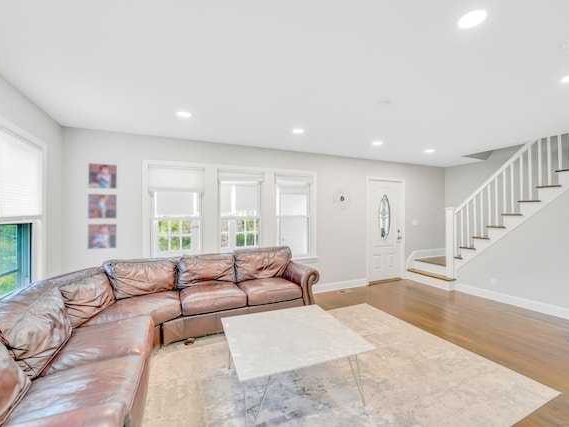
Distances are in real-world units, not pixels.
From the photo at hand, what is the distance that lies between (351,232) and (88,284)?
162 inches

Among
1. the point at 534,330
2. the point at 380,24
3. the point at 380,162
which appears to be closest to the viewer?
the point at 380,24

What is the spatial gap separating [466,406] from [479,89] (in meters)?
2.59

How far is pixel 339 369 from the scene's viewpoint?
229 cm

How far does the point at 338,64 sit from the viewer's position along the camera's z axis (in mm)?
1900

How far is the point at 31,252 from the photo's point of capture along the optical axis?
285 centimetres

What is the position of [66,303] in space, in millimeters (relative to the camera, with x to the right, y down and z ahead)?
(-1935, 802, 2359)

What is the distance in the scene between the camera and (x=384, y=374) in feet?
7.29

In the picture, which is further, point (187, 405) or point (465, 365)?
point (465, 365)

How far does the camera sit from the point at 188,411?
73.4 inches

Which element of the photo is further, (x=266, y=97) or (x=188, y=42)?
(x=266, y=97)

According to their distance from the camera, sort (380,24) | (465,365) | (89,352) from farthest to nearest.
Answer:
(465,365) > (89,352) > (380,24)

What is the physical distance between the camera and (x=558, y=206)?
11.4 feet

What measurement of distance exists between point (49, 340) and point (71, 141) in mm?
2702

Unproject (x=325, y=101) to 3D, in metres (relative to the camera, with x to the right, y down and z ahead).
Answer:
(0.42, -1.12, 2.55)

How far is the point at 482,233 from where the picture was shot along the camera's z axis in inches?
192

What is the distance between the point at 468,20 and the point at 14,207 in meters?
3.80

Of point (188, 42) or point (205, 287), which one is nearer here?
point (188, 42)

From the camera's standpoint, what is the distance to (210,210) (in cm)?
404

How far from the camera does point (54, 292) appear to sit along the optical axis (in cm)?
216

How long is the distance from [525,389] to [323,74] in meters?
3.00

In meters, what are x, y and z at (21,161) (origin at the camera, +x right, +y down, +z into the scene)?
(-2.49, -0.49, 2.53)

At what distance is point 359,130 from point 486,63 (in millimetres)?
1650
